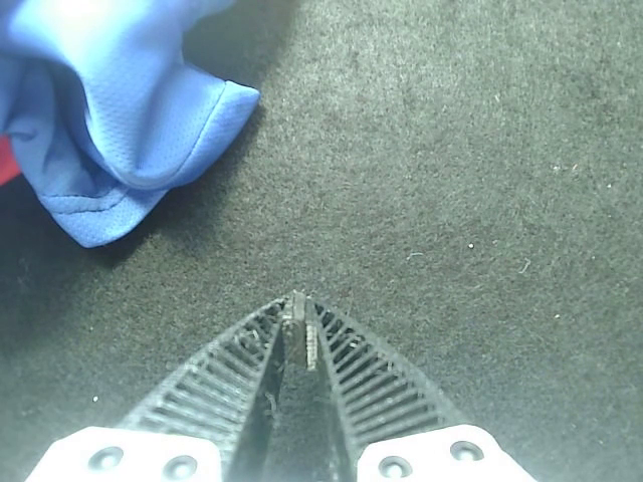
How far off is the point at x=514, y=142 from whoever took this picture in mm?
Maybe 138mm.

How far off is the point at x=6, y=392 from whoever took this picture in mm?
Maybe 142mm.

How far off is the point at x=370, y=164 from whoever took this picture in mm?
Maybe 141mm.

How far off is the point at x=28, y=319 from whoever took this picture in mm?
Maybe 146mm.

